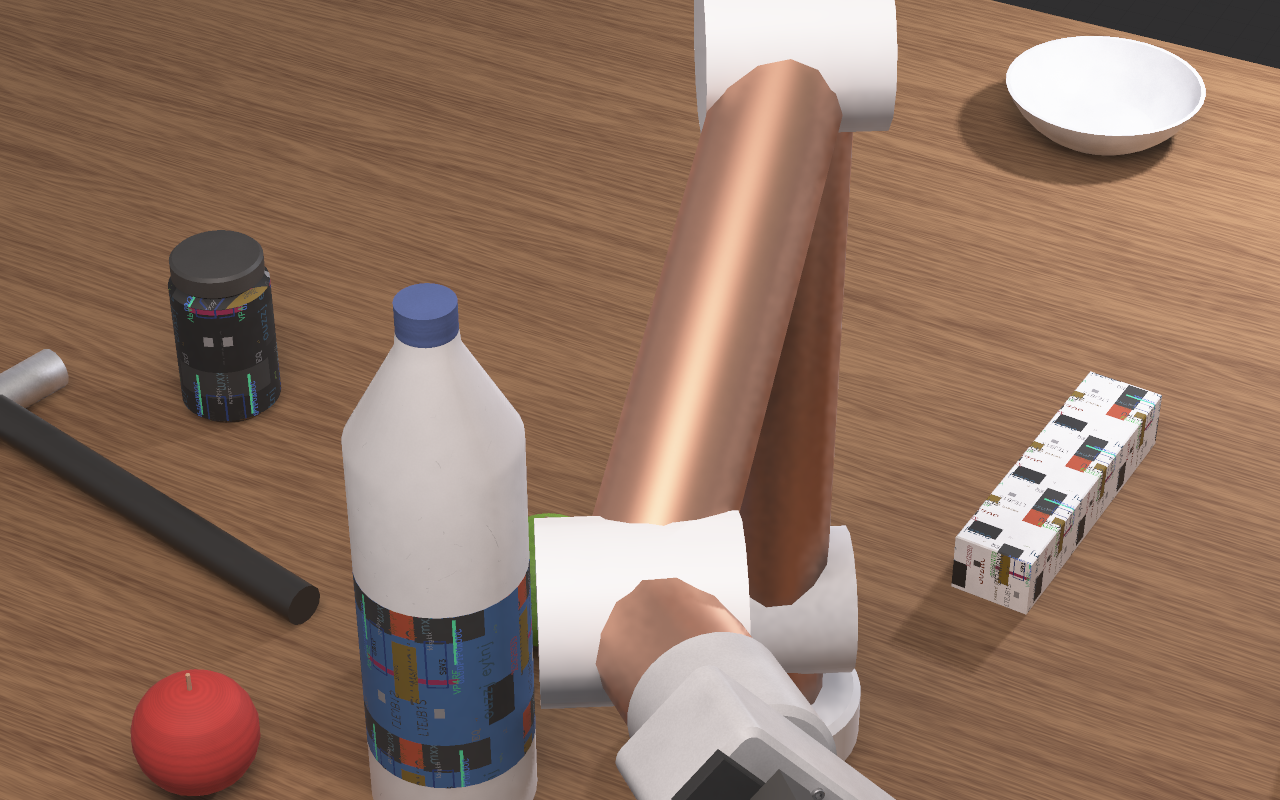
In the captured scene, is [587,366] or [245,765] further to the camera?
[587,366]

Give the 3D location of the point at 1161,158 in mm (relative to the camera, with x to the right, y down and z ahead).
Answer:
(374, -173, 1933)

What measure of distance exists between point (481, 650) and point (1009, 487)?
39.0 cm

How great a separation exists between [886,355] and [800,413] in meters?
0.457

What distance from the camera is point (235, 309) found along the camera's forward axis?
5.347ft

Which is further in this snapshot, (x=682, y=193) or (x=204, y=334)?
(x=682, y=193)

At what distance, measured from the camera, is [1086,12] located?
370.5 cm

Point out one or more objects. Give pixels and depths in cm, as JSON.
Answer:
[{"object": "bottle", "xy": [441, 567], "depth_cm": 128.4}, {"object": "box", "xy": [1055, 492], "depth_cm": 156.6}]

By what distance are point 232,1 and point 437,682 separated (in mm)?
943

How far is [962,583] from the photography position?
155.1 cm

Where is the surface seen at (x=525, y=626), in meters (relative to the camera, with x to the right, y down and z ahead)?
(-0.057, 0.113, 1.346)

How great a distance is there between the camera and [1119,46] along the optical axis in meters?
1.994

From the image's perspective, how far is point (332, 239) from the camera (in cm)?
185.1

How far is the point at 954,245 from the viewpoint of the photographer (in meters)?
1.843

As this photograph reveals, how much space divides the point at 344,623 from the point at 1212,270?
659 mm

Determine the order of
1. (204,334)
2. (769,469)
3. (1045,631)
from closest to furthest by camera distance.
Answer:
(769,469) < (1045,631) < (204,334)

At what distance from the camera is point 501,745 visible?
53.88 inches

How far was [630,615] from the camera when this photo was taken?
103.7 cm
